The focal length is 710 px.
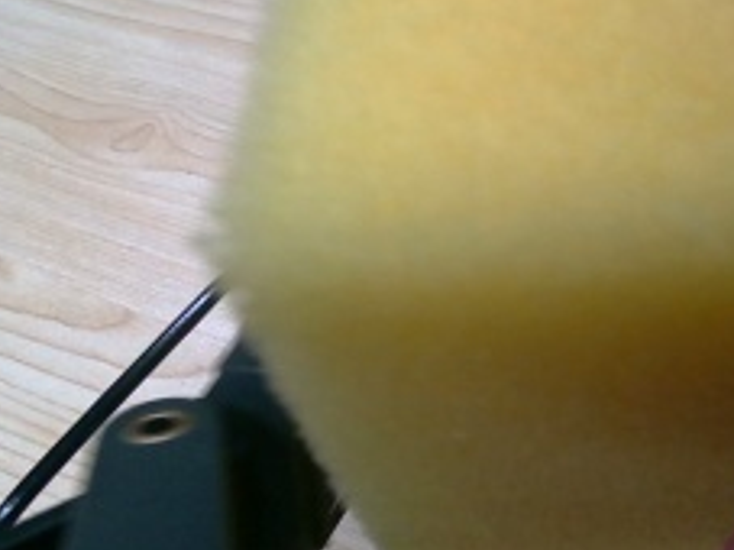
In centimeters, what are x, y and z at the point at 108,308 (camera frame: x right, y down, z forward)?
(-7.1, 1.0, 20.9)

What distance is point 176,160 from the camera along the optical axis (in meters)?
0.24

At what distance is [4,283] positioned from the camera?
0.22 metres

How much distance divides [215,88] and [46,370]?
0.367 ft

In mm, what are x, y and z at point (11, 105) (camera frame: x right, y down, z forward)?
(-124, -60, 272)

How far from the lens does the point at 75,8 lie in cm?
30.3

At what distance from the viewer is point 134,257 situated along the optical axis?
219 millimetres

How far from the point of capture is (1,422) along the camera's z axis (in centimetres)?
19.4

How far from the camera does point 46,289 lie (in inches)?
8.57

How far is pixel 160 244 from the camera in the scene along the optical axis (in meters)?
0.22

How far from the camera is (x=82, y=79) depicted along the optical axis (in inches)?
10.81

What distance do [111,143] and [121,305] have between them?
69mm

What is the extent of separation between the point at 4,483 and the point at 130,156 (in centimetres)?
10.9

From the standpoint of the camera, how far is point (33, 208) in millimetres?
238

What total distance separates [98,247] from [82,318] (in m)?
0.03

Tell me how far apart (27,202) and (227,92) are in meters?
0.07

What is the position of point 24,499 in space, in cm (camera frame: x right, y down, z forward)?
(-7.9, 5.3, 17.8)
